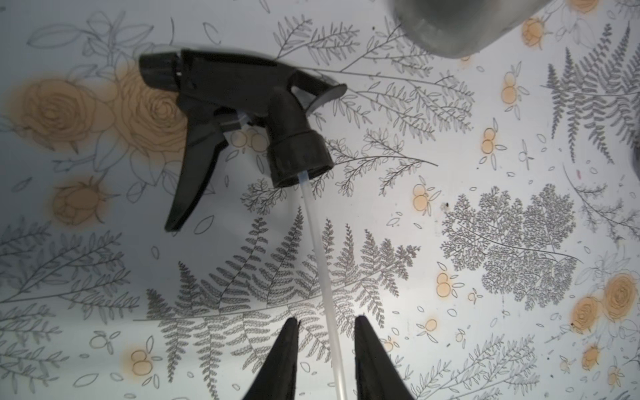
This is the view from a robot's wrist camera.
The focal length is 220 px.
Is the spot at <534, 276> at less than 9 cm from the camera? Nope.
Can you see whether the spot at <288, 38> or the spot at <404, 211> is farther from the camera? spot at <404, 211>
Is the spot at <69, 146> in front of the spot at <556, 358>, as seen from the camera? Yep.
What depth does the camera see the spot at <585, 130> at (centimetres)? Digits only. 17.1
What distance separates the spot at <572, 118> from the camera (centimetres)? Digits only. 16.7
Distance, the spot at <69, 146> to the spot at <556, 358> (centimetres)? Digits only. 34.7
